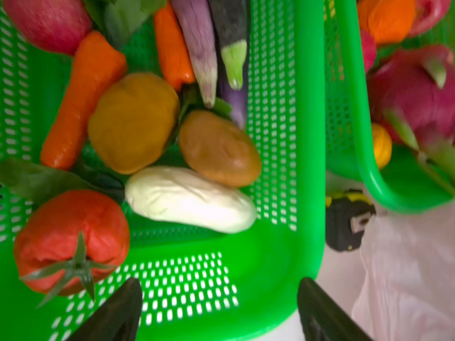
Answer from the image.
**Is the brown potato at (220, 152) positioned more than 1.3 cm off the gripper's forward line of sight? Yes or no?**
Yes.

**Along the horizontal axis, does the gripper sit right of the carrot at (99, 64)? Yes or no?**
Yes.

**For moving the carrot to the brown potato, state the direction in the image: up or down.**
Down.

